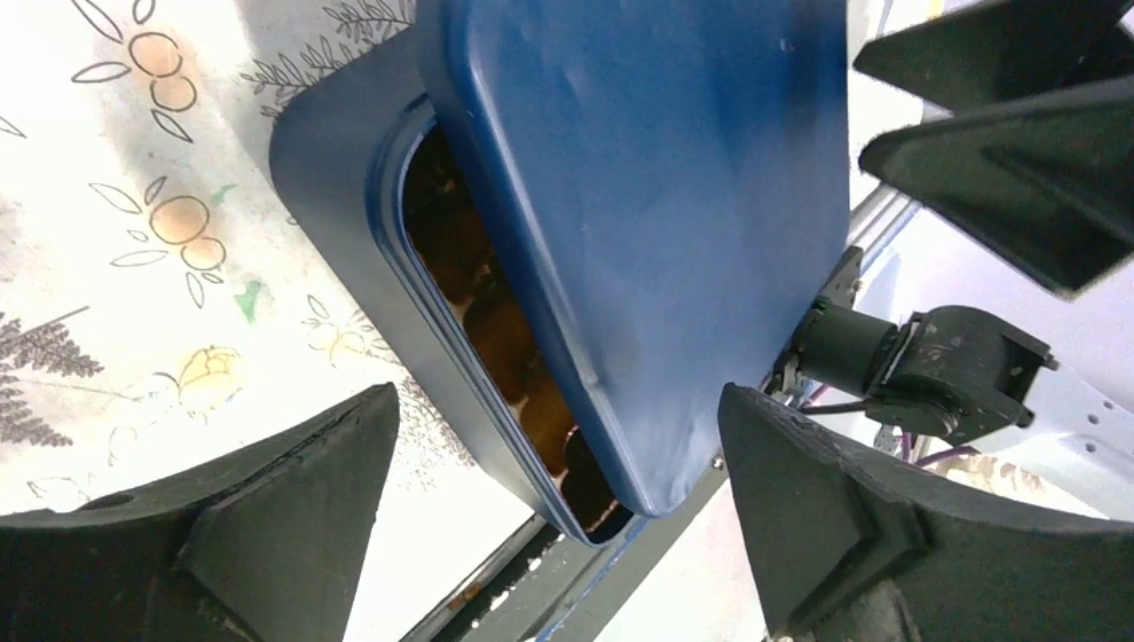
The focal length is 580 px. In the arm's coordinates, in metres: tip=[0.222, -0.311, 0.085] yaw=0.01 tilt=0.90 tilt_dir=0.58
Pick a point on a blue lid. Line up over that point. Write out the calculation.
Blue lid: at (643, 114)
Where the gripper would land: (548, 393)
Gap right in the image ≈ 0.032 m
Gap up in the image ≈ 0.068 m
Image right, in the arm's axes = (cos(yaw), sin(yaw)) = (cos(0.01), sin(0.01)) = (1.000, 0.010)
Image up, in the arm's axes = (-sin(yaw), cos(yaw)) = (-0.010, 1.000)
Move = gap right × image right + gap up × image up = 0.032 × (1.000, 0.010) + 0.068 × (-0.010, 1.000) = (0.031, 0.068) m
New position = tip + move = (0.222, -0.311) + (0.031, 0.068) = (0.253, -0.243) m
Distance to move = √(0.031² + 0.068²) = 0.075 m
Lined up before moving (within 0.02 m)? 0.075 ≥ 0.02, so no
